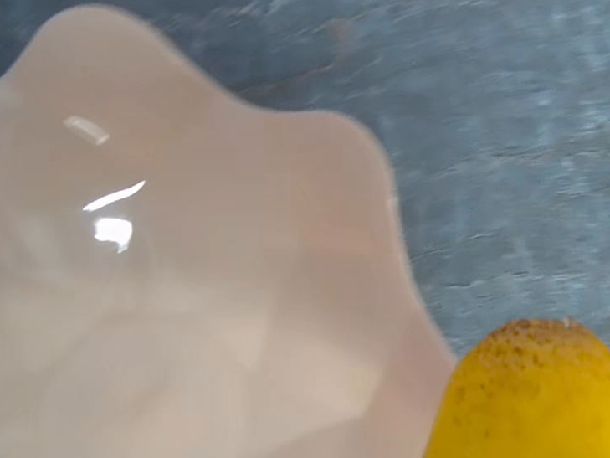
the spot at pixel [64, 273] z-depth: 10.4 inches.
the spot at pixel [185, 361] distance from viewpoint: 10.1 inches.
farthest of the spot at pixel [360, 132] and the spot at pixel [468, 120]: The spot at pixel [468, 120].
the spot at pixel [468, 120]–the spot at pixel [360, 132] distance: 3.6 inches.
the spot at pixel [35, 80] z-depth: 9.2 inches.
